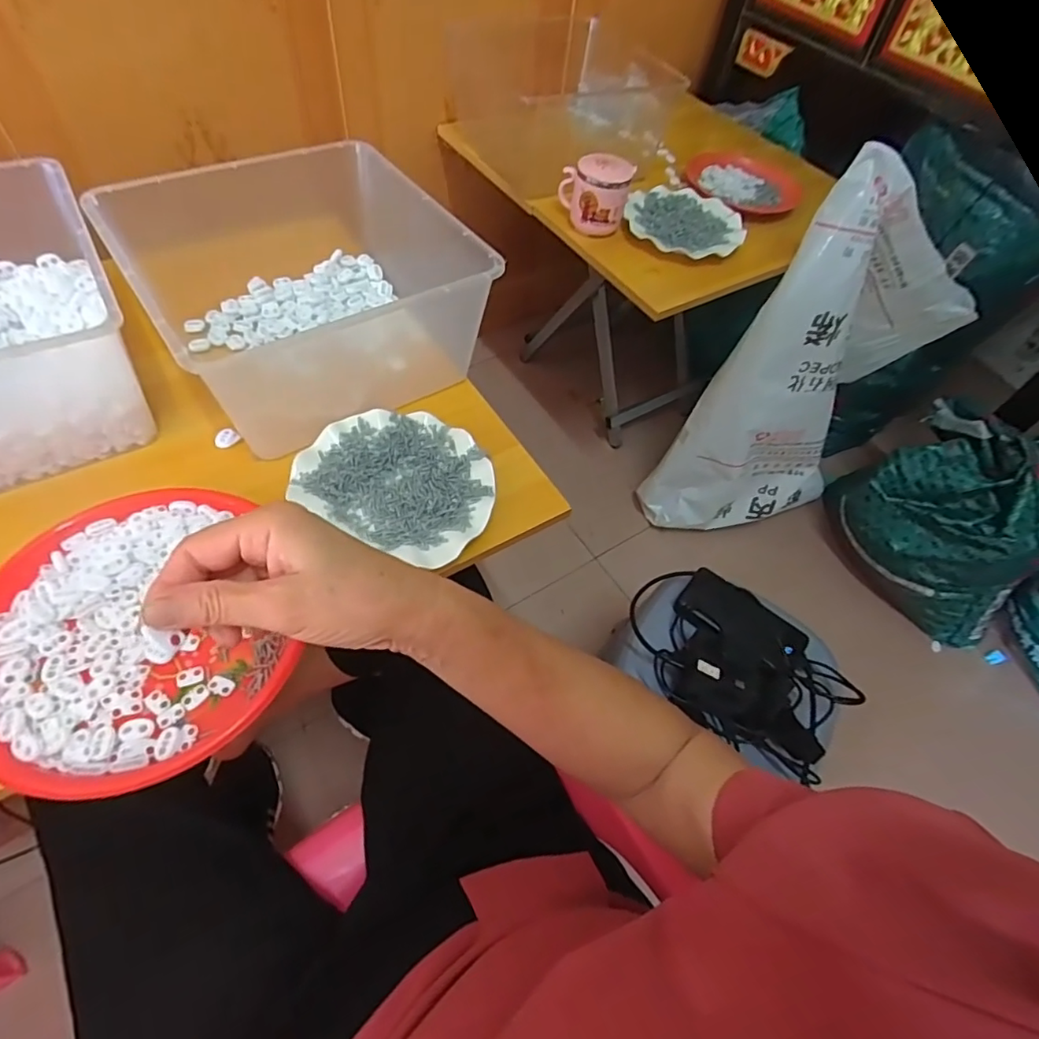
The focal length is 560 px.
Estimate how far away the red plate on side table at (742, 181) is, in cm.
95.8
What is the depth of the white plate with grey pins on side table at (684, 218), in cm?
85.6
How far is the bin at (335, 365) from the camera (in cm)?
56.8
